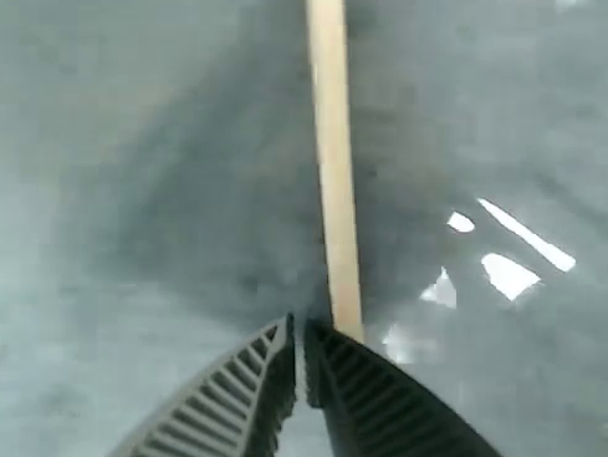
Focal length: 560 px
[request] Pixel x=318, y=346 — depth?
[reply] roughly 11.7 centimeters
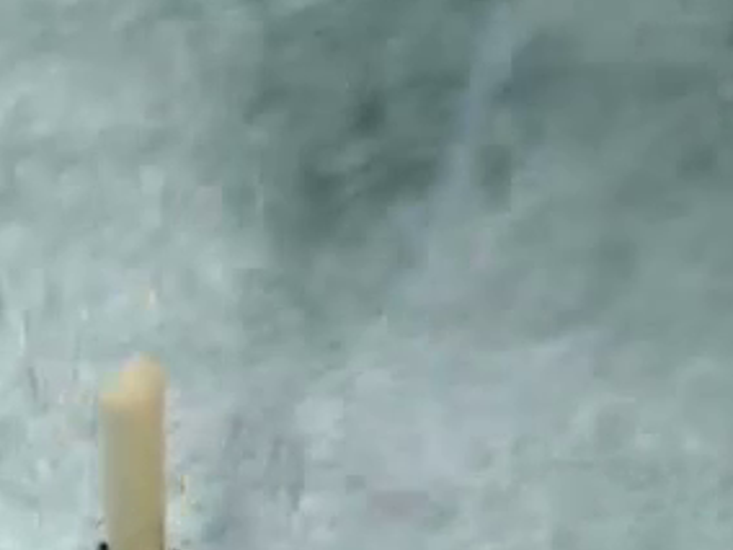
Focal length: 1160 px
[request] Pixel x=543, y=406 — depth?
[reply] roughly 18.1 centimeters
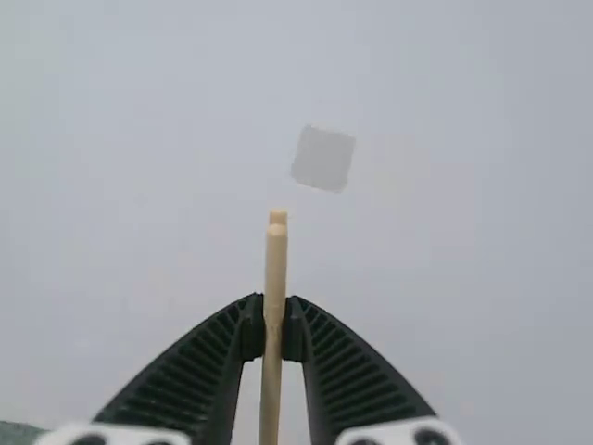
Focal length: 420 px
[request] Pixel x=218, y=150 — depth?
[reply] roughly 43.2 centimeters
